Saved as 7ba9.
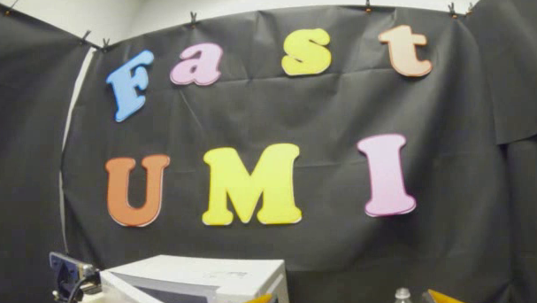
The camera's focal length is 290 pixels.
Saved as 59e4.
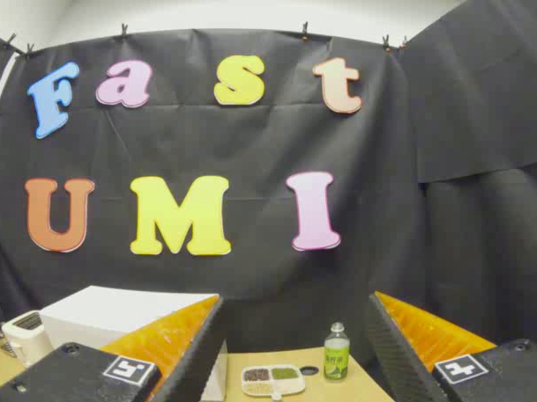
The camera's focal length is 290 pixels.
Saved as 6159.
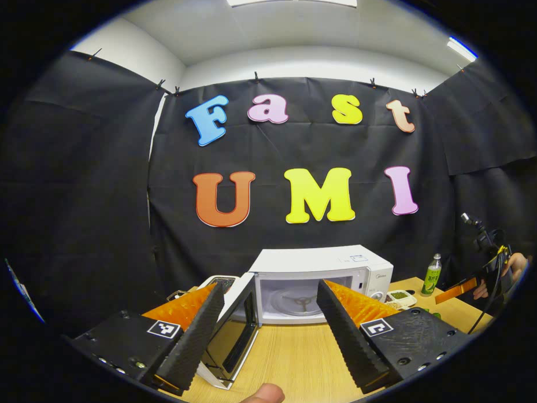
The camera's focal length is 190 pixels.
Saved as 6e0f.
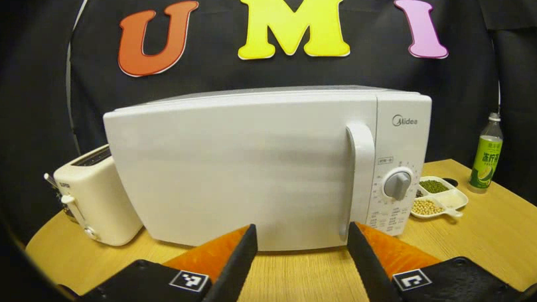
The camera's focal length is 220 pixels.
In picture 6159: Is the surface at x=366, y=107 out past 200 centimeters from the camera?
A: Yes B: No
B
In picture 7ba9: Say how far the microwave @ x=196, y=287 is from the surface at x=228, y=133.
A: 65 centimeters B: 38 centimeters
A
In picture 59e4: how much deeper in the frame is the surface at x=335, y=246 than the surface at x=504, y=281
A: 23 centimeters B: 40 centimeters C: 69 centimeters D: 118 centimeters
B
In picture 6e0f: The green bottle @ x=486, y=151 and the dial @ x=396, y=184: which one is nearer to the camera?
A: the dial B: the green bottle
A
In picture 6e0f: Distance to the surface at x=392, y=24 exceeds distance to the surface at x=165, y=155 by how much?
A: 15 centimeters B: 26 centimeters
B
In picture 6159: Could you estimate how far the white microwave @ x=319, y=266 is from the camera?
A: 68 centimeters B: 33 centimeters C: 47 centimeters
C
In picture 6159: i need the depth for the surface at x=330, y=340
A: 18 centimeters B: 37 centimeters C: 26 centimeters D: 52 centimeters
B
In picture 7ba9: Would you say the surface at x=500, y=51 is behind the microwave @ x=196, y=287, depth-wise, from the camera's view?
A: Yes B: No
A
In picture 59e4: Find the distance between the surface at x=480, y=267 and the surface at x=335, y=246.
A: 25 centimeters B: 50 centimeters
B
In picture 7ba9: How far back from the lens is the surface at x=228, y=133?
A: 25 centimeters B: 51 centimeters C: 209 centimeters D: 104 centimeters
D
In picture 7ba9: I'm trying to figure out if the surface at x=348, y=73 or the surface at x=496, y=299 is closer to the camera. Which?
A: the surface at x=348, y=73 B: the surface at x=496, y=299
B
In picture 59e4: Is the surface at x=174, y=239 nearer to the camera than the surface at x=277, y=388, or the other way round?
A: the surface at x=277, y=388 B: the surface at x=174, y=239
A
